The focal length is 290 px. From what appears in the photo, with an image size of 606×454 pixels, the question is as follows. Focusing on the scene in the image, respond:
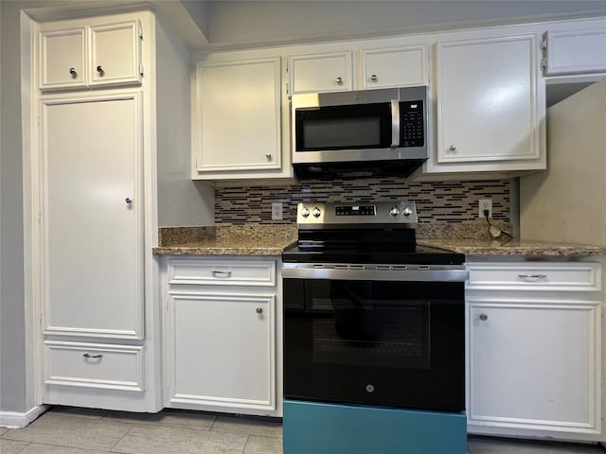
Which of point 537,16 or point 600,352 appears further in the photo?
point 537,16

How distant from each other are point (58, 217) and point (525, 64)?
103 inches

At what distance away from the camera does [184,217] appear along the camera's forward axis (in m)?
1.71

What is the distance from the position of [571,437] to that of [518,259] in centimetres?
81

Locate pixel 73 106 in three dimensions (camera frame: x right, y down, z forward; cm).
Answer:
(-119, -63, 149)

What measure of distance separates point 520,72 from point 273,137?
55.0 inches

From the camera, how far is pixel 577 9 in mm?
1517

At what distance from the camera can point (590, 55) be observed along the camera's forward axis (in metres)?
1.50

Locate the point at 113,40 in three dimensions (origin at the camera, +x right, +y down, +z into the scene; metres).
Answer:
(-0.97, -0.95, 1.46)

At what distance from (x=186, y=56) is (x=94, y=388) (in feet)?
6.30

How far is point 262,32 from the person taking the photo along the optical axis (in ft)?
5.79

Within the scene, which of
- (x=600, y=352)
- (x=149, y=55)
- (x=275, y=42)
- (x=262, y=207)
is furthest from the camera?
(x=262, y=207)

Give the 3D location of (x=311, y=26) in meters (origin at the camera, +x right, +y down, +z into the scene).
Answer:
(0.05, -1.21, 1.74)

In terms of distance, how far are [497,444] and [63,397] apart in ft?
7.11

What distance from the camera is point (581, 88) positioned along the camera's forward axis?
158cm

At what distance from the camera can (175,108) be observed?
5.35 ft

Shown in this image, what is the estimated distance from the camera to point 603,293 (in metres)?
1.21

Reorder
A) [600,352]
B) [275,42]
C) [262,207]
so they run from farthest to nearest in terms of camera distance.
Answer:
[262,207], [275,42], [600,352]

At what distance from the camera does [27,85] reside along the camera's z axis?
1.49 metres

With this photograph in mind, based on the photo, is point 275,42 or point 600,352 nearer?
point 600,352

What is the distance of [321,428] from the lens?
1196mm

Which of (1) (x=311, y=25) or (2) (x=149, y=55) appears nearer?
(2) (x=149, y=55)

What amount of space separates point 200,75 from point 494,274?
1954 millimetres
